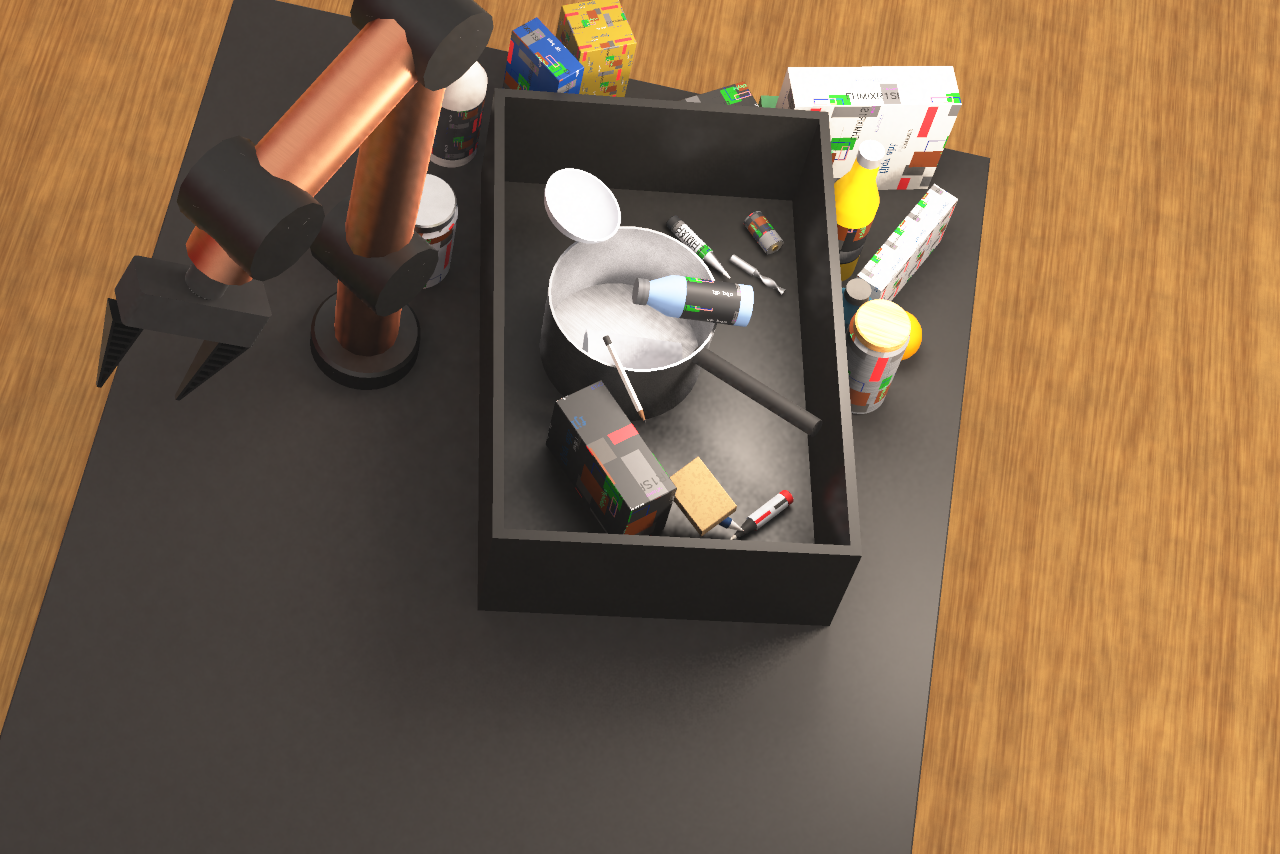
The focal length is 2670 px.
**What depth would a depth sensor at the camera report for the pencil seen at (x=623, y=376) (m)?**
3.01

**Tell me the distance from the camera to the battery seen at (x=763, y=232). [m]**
3.26

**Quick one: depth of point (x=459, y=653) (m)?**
2.94

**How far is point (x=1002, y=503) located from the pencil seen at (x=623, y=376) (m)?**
1.29

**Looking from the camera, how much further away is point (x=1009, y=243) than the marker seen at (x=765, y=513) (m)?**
1.35

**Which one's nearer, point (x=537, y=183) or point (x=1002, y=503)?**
point (x=537, y=183)

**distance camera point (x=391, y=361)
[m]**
3.07

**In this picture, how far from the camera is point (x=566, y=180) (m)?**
3.11

